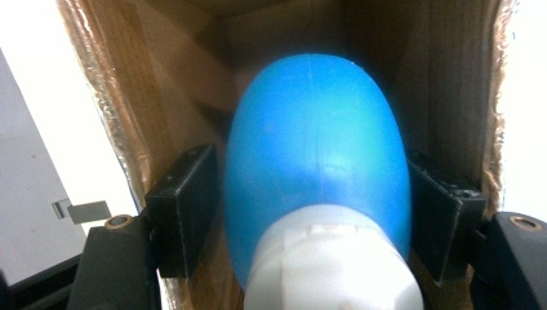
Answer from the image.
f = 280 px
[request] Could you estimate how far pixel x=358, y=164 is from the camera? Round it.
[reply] 0.07 meters
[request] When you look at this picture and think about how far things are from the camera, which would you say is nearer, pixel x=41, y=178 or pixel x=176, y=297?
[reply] pixel x=176, y=297
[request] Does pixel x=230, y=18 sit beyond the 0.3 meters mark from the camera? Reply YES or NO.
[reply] NO
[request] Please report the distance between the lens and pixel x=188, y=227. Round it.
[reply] 0.07 meters
